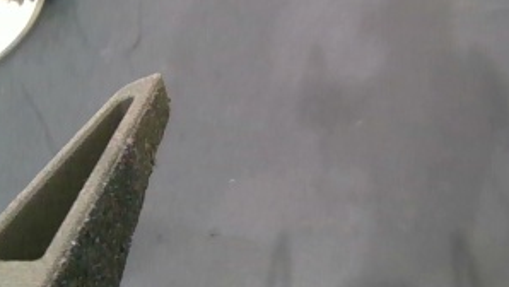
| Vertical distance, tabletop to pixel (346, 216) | 0.0 cm |
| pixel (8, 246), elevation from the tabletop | 26.0 cm |
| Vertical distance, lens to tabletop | 34.2 cm |
